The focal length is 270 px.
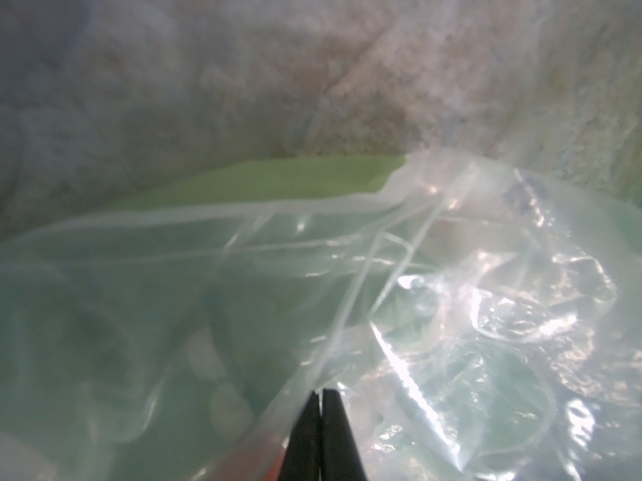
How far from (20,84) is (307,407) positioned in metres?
0.094

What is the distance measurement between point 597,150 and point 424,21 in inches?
3.21

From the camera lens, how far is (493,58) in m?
0.070

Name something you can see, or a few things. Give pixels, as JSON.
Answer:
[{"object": "zip-top bag", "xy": [440, 313]}]

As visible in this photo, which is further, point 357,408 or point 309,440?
point 357,408

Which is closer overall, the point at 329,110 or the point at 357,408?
the point at 329,110

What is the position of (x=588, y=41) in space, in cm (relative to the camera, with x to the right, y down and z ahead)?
(7.2, -5.0, 7.5)

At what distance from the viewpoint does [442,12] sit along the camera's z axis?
2.44 inches

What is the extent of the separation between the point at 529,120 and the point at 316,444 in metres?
0.106

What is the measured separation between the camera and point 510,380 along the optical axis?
10.9 cm

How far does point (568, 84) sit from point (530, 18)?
0.082ft

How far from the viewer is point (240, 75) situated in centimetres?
5.6

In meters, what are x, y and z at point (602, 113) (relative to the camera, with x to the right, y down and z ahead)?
(0.090, -0.038, 0.089)

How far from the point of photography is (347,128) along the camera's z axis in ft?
0.225

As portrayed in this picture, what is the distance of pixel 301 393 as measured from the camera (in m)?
0.099

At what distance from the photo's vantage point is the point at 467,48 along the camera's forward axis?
0.219 feet

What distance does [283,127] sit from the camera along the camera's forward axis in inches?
2.52
